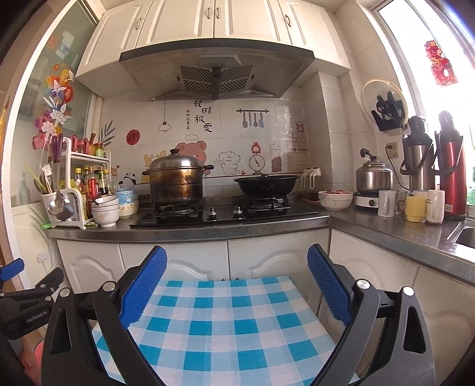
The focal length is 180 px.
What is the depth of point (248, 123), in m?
1.123
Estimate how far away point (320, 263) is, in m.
0.094
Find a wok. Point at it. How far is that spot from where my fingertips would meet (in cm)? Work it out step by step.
Where the fingertips would meet: at (240, 246), depth ≈ 12.9 cm
Wok: at (264, 185), depth ≈ 78.1 cm
Ahead = object depth − fingertip depth = 78.1 − 12.9 = 65.2 cm
Right of the fingertips ≈ 11.0 cm
Down from the fingertips ≈ -8.3 cm
Straight-line distance = √(ahead² + right² + down²) = √(65.2² + 11.0² + (-8.3)²) = 66.6 cm
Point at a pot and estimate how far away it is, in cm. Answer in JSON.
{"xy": [175, 175], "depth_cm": 72.9}
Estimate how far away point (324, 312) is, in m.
0.666
